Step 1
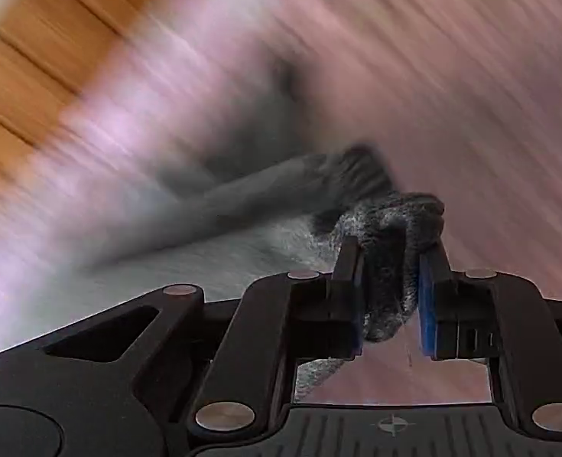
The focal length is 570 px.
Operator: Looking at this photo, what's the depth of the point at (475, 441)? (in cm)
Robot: approximately 5.7cm
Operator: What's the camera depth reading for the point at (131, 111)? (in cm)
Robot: approximately 59.6cm
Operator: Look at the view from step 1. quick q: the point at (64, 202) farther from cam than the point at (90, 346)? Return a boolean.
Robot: true
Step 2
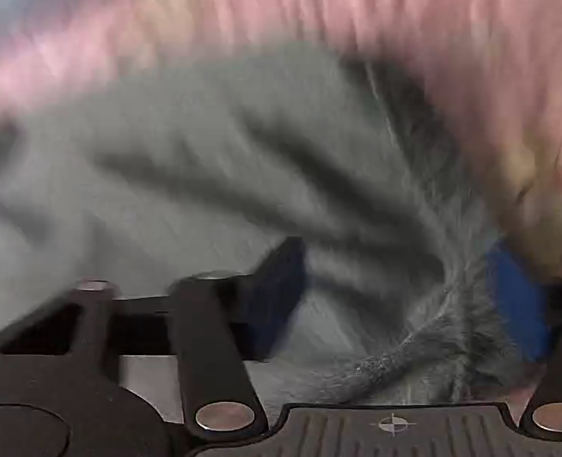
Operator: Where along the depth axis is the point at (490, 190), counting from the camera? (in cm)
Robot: approximately 20.0cm
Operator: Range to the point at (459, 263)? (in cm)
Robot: approximately 17.5cm
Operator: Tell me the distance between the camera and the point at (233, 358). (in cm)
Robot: approximately 7.7cm
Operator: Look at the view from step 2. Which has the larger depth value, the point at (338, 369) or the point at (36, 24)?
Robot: the point at (36, 24)
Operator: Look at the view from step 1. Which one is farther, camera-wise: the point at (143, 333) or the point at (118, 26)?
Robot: the point at (118, 26)
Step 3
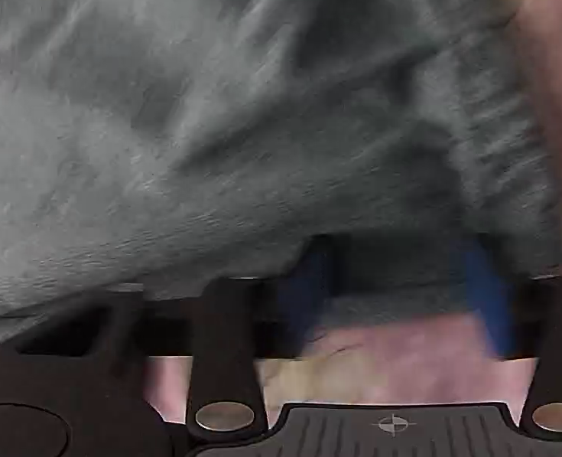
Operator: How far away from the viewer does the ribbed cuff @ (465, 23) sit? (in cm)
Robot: approximately 16.0cm
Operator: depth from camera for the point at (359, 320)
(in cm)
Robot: approximately 15.5cm
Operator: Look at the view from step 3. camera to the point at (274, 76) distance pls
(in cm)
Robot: approximately 16.9cm
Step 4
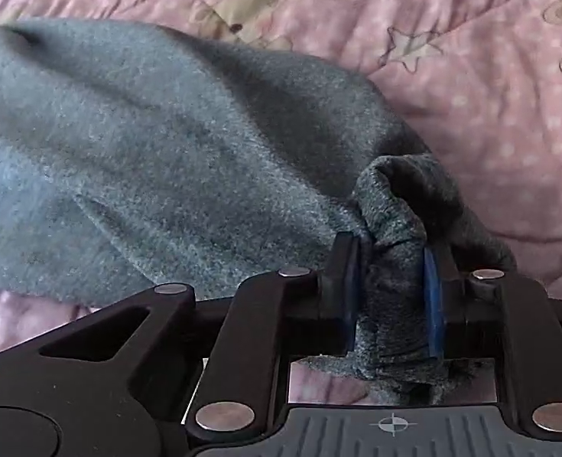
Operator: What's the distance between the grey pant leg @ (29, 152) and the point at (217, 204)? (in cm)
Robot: approximately 7.6cm
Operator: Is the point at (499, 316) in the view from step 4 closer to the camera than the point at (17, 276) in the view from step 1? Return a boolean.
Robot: true
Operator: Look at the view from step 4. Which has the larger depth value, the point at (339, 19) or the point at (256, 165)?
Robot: the point at (339, 19)
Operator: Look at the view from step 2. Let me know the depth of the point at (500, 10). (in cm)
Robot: approximately 23.4cm
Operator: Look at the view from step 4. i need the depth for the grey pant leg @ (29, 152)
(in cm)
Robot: approximately 18.7cm
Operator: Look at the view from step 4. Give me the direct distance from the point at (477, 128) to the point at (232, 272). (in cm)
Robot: approximately 10.5cm
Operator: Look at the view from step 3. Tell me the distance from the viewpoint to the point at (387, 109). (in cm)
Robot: approximately 16.3cm
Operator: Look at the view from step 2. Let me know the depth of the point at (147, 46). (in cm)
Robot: approximately 30.4cm
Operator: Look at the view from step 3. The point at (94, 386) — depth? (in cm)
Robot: approximately 7.0cm
